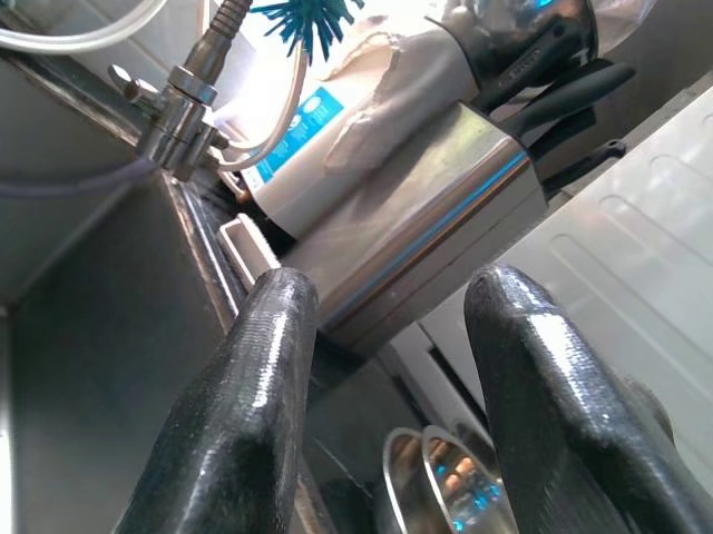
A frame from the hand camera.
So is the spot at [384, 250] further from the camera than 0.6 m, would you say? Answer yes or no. No.
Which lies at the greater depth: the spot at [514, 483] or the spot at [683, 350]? The spot at [683, 350].
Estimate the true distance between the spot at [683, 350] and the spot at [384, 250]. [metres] 0.392 m.
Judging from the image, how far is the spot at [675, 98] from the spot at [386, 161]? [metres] 0.483 m.
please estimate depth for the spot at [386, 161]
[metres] 0.404 m.
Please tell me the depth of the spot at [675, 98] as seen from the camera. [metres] 0.607 m.
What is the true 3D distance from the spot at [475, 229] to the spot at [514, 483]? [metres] 0.319 m.
